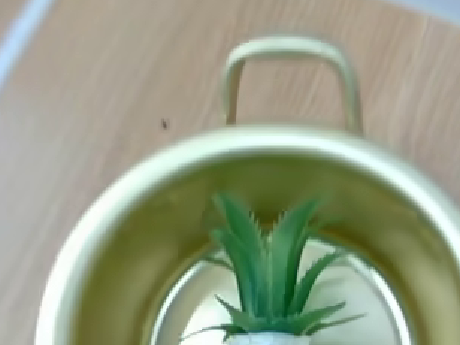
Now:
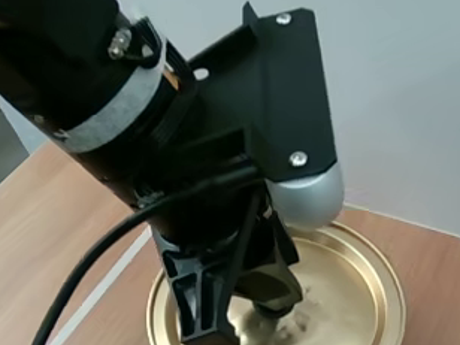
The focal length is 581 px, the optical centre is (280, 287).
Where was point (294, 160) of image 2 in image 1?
out of view
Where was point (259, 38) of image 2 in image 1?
out of view
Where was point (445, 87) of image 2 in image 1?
out of view
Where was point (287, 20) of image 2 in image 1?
out of view
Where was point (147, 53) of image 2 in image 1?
out of view
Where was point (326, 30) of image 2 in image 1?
out of view
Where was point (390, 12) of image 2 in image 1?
out of view
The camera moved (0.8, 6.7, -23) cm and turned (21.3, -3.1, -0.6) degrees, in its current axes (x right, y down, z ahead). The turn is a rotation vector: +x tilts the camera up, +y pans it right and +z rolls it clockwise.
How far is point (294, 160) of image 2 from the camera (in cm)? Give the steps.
Match in image 1: out of view, so can't triangulate
Depth ≈ 21.8 cm
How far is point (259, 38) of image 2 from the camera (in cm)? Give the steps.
Match in image 1: out of view, so can't triangulate
Depth ≈ 26.4 cm
